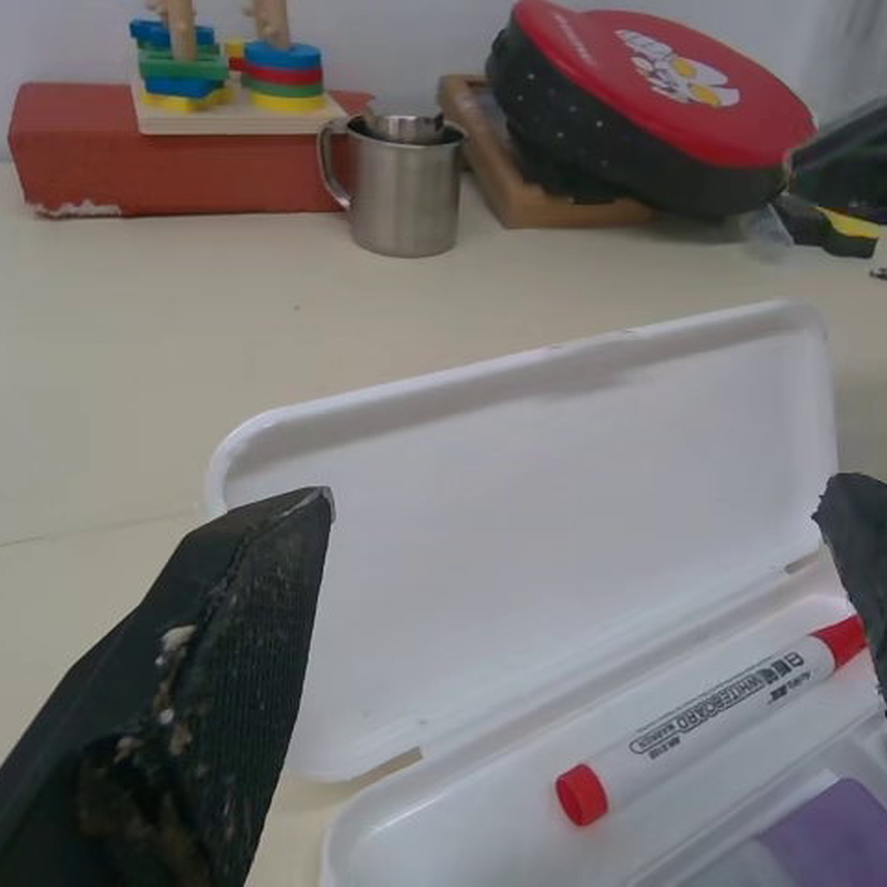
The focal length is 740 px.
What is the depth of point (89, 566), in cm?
24.5
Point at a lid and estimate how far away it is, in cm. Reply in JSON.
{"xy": [549, 509], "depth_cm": 20.6}
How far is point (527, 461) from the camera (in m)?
0.199
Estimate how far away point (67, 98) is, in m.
0.465
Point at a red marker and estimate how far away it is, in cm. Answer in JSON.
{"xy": [603, 784], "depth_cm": 19.9}
